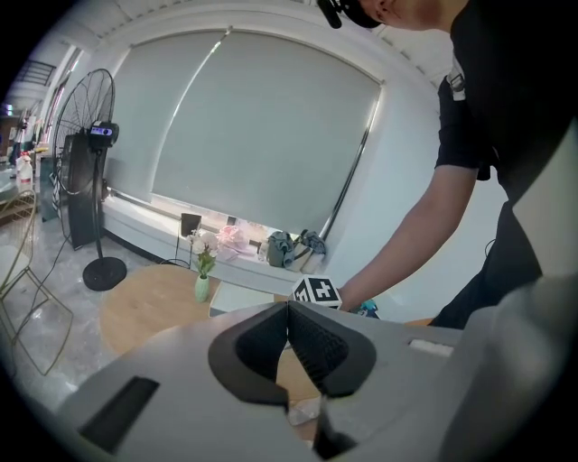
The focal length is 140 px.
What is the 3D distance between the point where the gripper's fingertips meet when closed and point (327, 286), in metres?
0.168

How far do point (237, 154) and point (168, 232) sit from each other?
2.936ft

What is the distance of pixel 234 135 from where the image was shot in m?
0.990

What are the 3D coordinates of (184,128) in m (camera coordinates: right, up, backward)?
(-0.933, 0.925, -0.880)

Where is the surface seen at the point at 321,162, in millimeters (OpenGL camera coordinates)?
(303, 628, -1165)

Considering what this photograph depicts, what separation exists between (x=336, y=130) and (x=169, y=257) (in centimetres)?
195.0

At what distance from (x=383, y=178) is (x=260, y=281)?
142.8cm

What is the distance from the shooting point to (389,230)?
3.858 ft

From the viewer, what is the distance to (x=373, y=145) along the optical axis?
100.1 centimetres

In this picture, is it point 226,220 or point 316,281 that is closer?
point 316,281

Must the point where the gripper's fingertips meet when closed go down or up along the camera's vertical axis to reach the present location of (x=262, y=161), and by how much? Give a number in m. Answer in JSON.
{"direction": "up", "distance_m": 0.660}

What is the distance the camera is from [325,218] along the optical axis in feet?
4.428

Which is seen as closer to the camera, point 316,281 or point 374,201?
point 316,281

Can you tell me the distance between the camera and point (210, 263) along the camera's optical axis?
0.469 m

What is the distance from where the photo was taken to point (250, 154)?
3.501ft

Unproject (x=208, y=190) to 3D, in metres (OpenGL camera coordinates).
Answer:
(-0.720, 0.361, -1.104)

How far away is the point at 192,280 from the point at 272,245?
65.5 cm

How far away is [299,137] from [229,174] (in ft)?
2.282

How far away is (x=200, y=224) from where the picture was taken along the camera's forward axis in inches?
43.71

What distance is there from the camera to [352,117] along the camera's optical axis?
1039 millimetres

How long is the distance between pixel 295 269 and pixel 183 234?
1.024m

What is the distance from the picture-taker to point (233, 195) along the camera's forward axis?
1.158 meters

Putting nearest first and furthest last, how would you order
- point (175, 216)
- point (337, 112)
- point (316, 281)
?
point (316, 281) < point (337, 112) < point (175, 216)

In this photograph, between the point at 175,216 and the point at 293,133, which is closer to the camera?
the point at 293,133

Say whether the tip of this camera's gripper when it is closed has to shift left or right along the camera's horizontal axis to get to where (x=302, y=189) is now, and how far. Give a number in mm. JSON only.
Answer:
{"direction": "right", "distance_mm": 121}

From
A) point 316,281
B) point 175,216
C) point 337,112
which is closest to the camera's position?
point 316,281

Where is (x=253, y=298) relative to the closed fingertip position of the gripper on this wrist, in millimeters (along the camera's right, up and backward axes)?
(-159, -241, -439)
